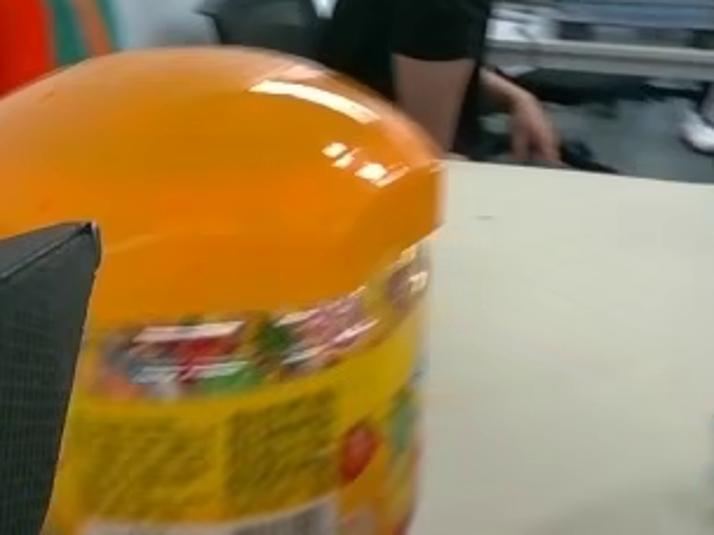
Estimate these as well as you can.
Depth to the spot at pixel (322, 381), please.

Depth: 22.7 cm.

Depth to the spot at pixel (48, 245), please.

Depth: 8.8 cm.

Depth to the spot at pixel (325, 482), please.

Depth: 24.2 cm.

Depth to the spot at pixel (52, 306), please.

Depth: 8.7 cm.

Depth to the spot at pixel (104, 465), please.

Depth: 22.5 cm.

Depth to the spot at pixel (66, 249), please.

Depth: 9.1 cm.

